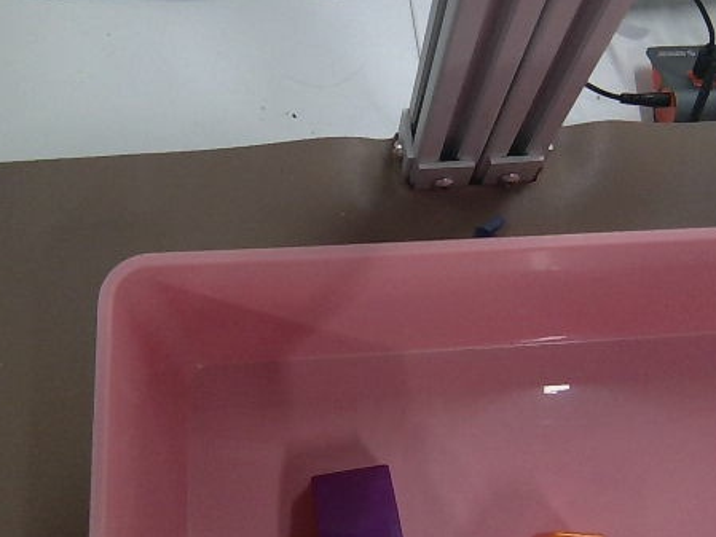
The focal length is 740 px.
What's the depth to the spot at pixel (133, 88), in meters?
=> 0.495
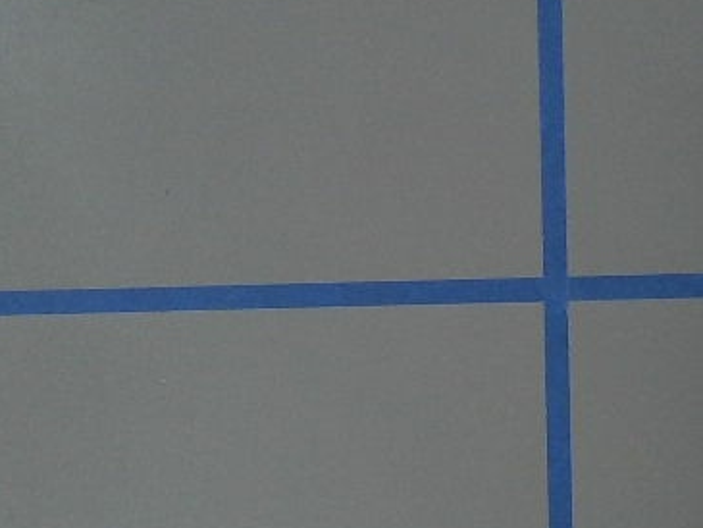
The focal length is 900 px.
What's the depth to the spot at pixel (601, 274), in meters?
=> 0.356
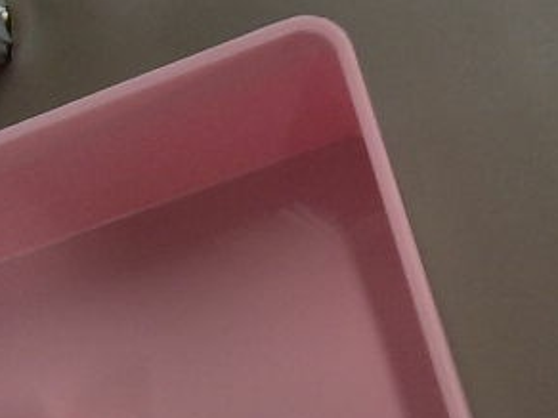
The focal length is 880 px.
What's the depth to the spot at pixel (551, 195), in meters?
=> 0.317
